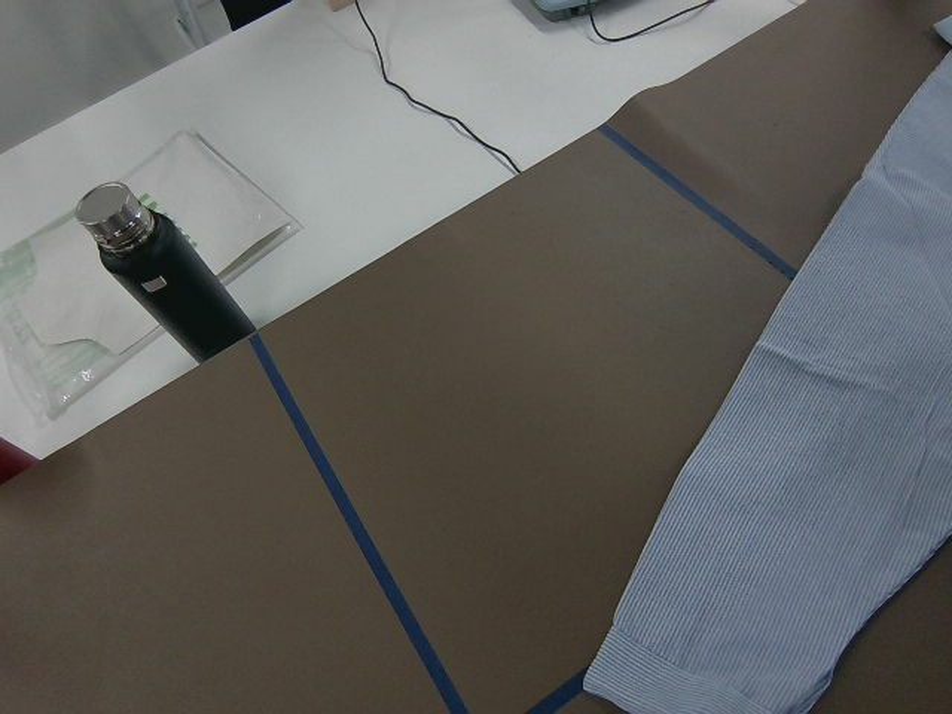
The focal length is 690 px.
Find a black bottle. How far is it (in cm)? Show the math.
Position in the image: (143, 249)
Opposite edges: (134, 297), (188, 244)
Apparent span = sqrt((188 - 134)^2 + (297 - 244)^2) = 76 px
True span ≈ 6.7 cm
Depth = focal length * true span / apparent span = 690 * 6.7 / 76 = 60.8 cm
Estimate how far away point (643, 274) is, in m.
0.593
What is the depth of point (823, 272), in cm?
56.1
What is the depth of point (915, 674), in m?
0.407
